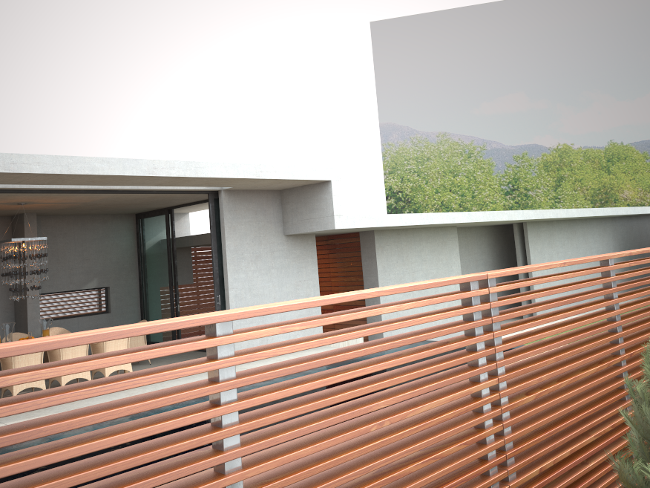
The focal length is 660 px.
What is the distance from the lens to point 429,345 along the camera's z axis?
11.8 ft

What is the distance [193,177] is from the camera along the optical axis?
33.8 feet

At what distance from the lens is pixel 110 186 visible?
10843mm

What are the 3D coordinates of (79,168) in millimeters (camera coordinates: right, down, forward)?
(-3350, -1037, 8972)

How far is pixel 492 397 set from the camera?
3792mm

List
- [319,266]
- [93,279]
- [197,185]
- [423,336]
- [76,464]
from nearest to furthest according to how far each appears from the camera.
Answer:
1. [76,464]
2. [423,336]
3. [197,185]
4. [93,279]
5. [319,266]

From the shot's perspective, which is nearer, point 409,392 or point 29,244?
point 409,392

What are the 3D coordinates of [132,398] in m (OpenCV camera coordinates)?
(-0.69, 0.55, 2.41)

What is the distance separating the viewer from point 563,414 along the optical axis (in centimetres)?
434

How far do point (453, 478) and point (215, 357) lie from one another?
1651 mm

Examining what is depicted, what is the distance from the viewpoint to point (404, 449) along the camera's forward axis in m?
3.26

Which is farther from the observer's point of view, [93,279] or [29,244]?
[93,279]

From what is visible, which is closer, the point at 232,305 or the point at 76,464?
the point at 76,464

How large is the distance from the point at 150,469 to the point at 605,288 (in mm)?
3891

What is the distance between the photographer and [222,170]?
1060 cm

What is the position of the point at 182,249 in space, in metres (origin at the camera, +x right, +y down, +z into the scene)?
(-3.72, 0.14, 17.24)

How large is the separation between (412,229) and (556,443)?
12.1m

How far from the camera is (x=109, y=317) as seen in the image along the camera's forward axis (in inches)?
623

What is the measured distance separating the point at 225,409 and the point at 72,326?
13.8 m

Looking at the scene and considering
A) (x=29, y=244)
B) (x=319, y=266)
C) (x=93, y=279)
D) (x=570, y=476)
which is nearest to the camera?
(x=570, y=476)

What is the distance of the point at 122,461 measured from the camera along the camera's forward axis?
2265 millimetres

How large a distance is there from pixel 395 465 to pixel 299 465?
25.0 inches

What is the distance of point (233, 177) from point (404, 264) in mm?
6399
